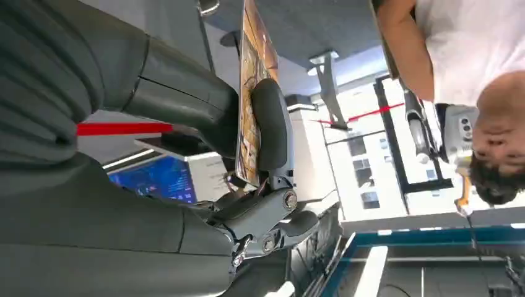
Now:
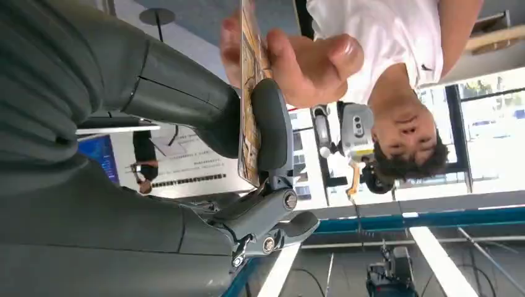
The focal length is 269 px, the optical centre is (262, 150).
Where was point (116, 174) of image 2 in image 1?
[192, 186]
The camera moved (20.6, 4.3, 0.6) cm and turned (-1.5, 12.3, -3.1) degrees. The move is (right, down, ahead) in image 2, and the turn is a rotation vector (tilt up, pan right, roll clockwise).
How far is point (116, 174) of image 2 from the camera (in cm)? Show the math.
In image 1: (192, 186)
Lens distortion: small
With the camera's turn undone = (192, 186) rotated by (1.5, -12.3, 3.1) degrees = (124, 176)
Disparity in x = 124 - 116 = 8 px, too small to triangulate
Estimated depth ≈ 630.7 cm
